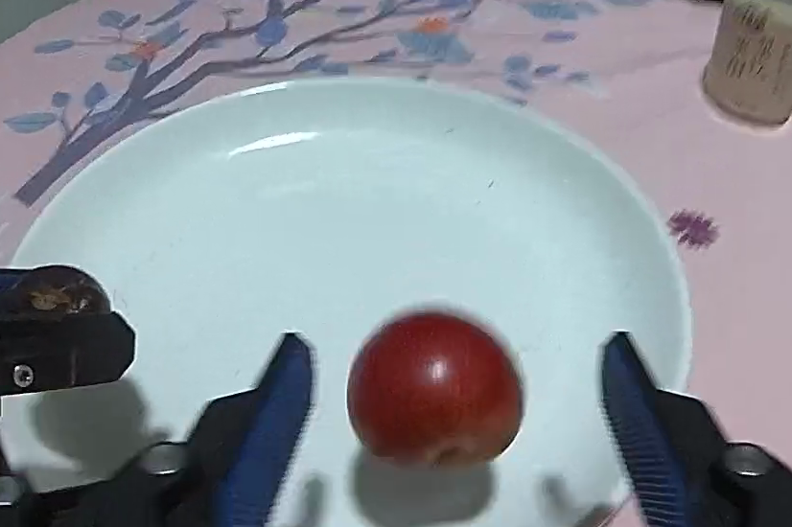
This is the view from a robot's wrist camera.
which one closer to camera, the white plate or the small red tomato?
The small red tomato
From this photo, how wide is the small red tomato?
4.0 cm
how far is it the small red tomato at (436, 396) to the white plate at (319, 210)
15.5 cm
